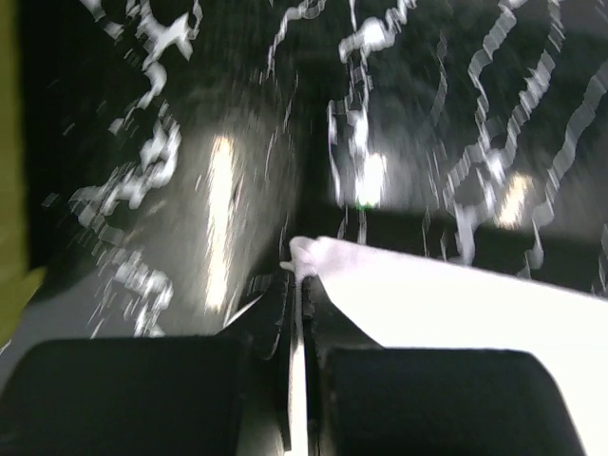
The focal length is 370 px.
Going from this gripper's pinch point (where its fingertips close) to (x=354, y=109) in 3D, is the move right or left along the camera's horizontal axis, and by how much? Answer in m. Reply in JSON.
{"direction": "right", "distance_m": 0.024}

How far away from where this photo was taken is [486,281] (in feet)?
0.63

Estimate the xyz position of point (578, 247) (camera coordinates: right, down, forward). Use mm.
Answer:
(138, 8, 185)

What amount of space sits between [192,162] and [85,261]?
0.266 ft

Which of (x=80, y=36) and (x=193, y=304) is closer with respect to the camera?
(x=80, y=36)

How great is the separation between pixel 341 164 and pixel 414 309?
3.40 inches

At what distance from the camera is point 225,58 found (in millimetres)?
155

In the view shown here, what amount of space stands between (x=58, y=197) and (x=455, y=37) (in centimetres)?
19.4

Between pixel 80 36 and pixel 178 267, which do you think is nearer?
pixel 80 36

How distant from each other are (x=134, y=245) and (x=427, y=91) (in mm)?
158

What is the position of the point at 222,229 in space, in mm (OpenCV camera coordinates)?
(-41, -1, 184)

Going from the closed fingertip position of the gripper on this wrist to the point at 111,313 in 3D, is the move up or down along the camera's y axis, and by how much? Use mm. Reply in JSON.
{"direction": "down", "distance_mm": 26}

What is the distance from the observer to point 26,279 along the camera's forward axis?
0.17m

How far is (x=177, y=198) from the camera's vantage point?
0.18 metres

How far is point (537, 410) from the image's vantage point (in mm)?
30

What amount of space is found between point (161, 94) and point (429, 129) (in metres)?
0.12

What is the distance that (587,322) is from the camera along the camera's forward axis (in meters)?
0.20

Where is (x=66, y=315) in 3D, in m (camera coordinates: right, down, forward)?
(-0.133, 0.047, 0.204)

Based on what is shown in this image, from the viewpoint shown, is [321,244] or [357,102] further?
[321,244]

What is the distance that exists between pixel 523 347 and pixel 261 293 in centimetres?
16.7

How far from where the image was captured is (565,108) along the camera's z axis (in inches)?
6.32

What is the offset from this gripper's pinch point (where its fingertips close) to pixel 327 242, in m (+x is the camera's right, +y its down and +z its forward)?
(0.013, -0.014, 0.036)

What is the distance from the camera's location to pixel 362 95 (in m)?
0.16

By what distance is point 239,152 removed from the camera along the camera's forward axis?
0.556 feet

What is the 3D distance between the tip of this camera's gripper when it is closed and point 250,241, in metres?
0.05
